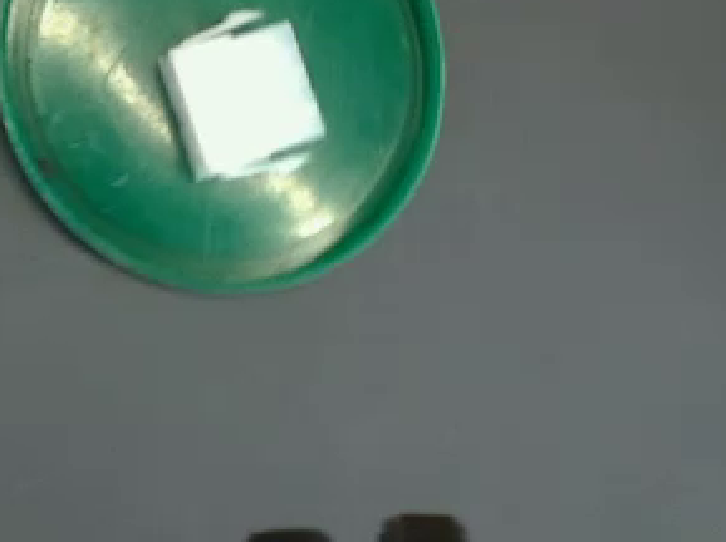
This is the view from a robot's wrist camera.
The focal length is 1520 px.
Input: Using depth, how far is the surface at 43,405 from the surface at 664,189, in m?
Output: 0.136 metres
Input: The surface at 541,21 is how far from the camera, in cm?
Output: 31.6 centimetres
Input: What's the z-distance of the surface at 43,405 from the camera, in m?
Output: 0.282 metres
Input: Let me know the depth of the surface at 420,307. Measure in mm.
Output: 306 millimetres
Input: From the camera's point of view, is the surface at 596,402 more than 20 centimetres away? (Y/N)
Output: Y
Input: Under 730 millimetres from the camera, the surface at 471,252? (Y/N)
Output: Y
